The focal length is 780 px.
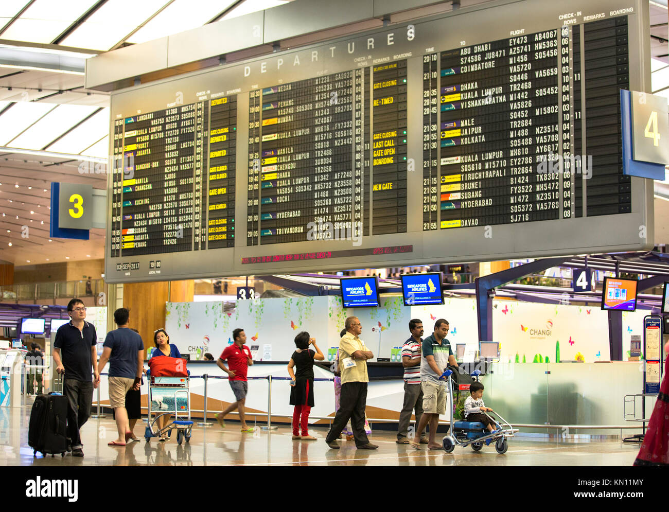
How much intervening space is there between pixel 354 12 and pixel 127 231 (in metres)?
4.43

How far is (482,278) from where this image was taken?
1609 cm

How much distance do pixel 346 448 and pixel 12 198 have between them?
2074 centimetres

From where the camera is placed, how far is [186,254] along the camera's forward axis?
34.8 ft

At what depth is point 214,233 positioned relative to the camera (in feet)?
34.2

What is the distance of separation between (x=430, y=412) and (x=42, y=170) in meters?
15.4

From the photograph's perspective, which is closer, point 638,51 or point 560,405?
point 638,51

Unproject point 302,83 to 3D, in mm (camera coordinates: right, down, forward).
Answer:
(-410, -2200, 10016)

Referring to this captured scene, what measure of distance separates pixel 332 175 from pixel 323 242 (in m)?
0.82

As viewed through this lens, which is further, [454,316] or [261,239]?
[454,316]

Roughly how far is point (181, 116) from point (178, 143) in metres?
0.40

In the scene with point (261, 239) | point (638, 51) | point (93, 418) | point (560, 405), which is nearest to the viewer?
point (638, 51)

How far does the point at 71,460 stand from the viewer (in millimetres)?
8047

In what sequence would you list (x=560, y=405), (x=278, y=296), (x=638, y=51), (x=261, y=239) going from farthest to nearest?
1. (x=278, y=296)
2. (x=560, y=405)
3. (x=261, y=239)
4. (x=638, y=51)

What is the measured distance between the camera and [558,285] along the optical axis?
86.0 feet

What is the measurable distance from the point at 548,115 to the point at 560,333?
13.7 meters

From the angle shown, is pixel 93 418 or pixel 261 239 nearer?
pixel 261 239

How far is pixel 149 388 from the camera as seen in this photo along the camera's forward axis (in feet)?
36.8

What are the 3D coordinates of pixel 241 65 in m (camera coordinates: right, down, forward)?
(-1.25, -2.57, 10.57)

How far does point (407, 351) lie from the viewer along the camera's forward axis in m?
10.8

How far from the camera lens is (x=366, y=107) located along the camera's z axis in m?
9.43

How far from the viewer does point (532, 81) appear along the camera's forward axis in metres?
8.33

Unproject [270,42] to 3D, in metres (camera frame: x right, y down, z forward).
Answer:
(-0.84, -2.81, 10.34)
